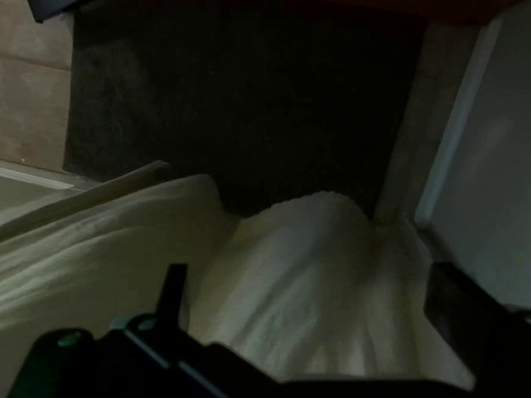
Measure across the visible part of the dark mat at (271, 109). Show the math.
Real size ≈ 85.5 cm
Edges: (71, 87), (399, 123)
Size in pixels = √((399 − 71)² + (123 − 87)²) = 330 px
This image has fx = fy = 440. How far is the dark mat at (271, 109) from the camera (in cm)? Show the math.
Depth = focal length × real size / size in pixels = 440 × 85.5 / 330 = 114.0 cm
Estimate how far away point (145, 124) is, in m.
1.195
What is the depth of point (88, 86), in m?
1.191
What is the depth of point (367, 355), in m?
0.427
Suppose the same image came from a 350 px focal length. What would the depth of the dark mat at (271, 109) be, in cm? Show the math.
Depth = focal length × real size / size in pixels = 350 × 85.5 / 330 = 90.7 cm
